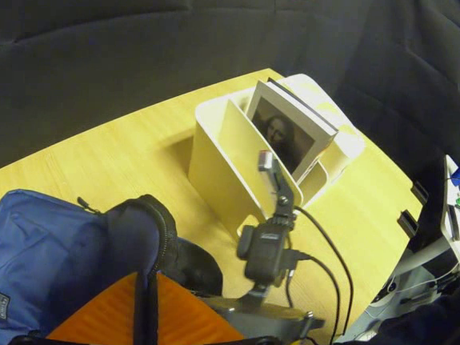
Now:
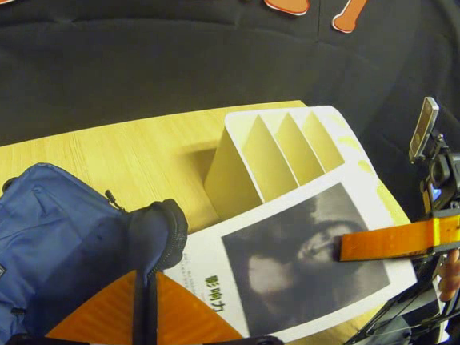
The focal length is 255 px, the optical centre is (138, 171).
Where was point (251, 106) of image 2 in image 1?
[221, 84]
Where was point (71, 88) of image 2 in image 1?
[32, 106]
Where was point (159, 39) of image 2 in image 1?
[109, 39]
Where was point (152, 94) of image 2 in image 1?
[115, 94]
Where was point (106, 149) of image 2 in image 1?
[82, 159]
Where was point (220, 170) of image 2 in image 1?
[201, 161]
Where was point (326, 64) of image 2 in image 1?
[288, 30]
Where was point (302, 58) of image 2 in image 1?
[262, 28]
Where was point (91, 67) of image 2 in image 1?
[46, 82]
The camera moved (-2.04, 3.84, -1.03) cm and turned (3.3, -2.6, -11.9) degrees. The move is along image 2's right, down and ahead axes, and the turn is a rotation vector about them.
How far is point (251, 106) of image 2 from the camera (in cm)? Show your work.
Match in image 1: (221, 84)
Lens distortion: too large to triangulate
Estimated depth ≈ 74.8 cm
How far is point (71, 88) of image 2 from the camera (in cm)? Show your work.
Match in image 1: (32, 106)
Lens distortion: too large to triangulate
Estimated depth ≈ 50.3 cm
